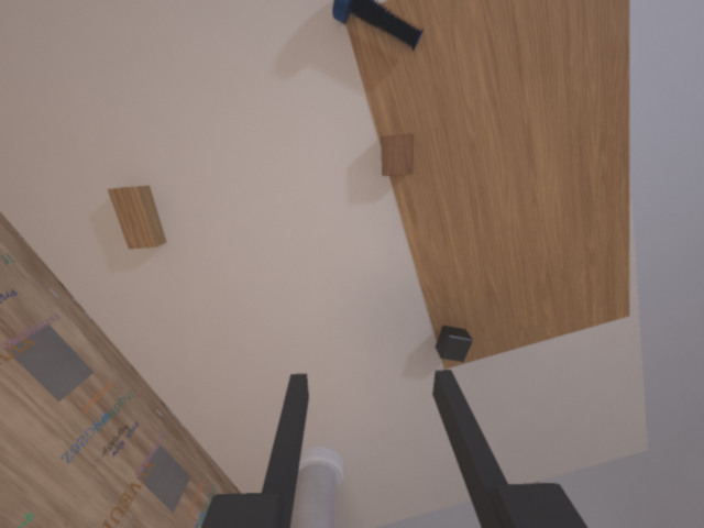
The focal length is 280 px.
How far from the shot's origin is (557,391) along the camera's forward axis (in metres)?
0.460

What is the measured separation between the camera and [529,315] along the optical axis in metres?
0.408

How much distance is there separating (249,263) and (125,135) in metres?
0.192

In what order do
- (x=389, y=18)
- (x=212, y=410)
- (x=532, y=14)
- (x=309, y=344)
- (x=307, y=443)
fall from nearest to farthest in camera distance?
1. (x=389, y=18)
2. (x=532, y=14)
3. (x=309, y=344)
4. (x=212, y=410)
5. (x=307, y=443)

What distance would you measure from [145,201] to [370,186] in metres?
0.259

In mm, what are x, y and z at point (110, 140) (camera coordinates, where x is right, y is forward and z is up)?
(-269, 317, 138)

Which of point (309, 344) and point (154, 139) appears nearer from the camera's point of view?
point (154, 139)

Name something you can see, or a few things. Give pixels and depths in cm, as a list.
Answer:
- block (397, 154): 30.8 cm
- bolt (378, 19): 26.3 cm

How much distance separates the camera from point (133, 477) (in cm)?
41.4

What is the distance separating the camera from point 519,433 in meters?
0.491

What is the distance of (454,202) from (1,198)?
1.771 ft

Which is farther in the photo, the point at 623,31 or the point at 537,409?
the point at 537,409

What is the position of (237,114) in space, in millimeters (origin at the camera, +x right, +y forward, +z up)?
(-126, 311, 163)

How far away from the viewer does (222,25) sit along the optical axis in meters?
0.284

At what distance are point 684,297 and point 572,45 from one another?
159.8 cm

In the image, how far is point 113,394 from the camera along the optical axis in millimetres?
432

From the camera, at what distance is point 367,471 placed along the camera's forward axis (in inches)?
20.26

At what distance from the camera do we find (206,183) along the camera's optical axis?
1.100ft
